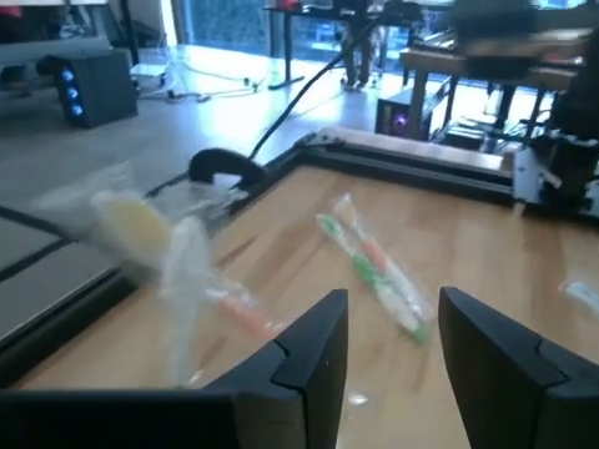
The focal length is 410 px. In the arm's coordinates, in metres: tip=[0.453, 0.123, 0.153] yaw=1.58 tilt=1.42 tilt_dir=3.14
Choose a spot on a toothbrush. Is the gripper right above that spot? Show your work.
Toothbrush: at (392, 303)
Where the gripper would land: below the picture
Offset right in the picture ≈ 0.027 m
Offset up in the picture ≈ 0.186 m
Picture right, in the arm's axes = (cos(yaw), sin(yaw)) = (cos(1.58), sin(1.58)) = (-0.009, 1.000)
Picture up, in the arm's axes = (-sin(yaw), cos(yaw)) = (-1.000, -0.009)
Move = offset right × picture right + offset up × picture up = 0.027 × (-0.009, 1.000) + 0.186 × (-1.000, -0.009) = (-0.186, 0.025) m
New position = tip + move = (0.453, 0.123) + (-0.186, 0.025) = (0.267, 0.148) m
Distance to move = √((-0.186)² + 0.025²) = 0.188 m
Lined up (within 0.02 m)? 0.188 ≥ 0.02, so no
